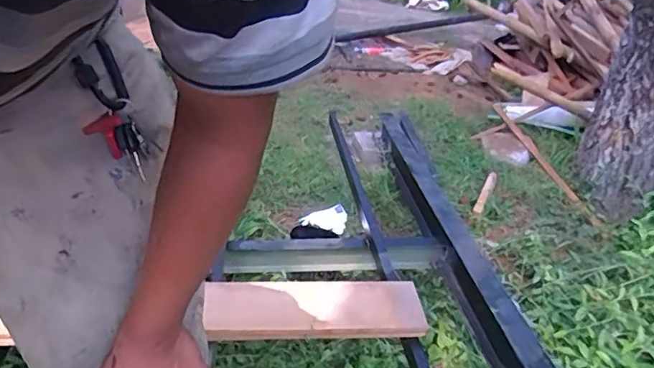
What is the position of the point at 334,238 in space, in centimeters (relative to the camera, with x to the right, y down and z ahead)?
(2.8, 19.3, 186.9)

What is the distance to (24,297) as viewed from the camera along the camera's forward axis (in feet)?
1.602

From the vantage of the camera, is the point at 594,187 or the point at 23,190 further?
the point at 594,187

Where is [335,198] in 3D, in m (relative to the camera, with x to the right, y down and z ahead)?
(0.040, 0.067, 2.431)

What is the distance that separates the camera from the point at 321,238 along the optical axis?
1891mm

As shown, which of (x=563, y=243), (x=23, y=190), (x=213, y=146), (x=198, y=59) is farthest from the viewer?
(x=563, y=243)

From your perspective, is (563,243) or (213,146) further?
(563,243)

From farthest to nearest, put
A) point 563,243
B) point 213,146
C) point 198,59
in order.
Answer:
1. point 563,243
2. point 213,146
3. point 198,59

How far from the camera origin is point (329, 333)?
125.3cm

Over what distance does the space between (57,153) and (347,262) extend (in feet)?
4.619

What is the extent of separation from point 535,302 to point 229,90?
1.832 metres

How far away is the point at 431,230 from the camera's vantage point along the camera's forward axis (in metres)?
1.985

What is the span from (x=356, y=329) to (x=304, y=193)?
1.278m

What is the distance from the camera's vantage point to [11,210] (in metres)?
0.453

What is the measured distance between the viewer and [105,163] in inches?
19.18

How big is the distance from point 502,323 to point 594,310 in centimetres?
63.1

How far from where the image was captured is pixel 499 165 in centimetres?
267.9

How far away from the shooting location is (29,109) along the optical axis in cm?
45.1

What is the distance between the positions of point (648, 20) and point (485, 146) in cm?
95.2

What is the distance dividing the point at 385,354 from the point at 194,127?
56.55 inches

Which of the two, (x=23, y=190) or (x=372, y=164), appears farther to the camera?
(x=372, y=164)

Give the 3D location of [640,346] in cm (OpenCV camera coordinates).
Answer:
(98.7, 51.0, 168.7)

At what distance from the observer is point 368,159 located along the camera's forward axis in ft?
8.763
